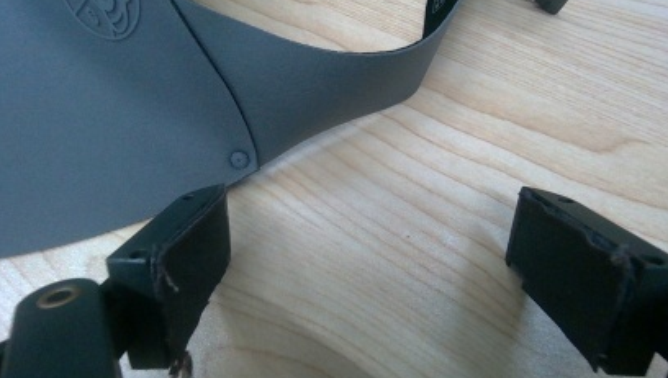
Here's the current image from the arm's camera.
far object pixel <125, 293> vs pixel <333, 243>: pixel <333, 243>
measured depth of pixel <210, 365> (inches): 4
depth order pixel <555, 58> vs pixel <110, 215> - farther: pixel <555, 58>
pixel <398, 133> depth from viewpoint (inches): 5
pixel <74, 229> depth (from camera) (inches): 4
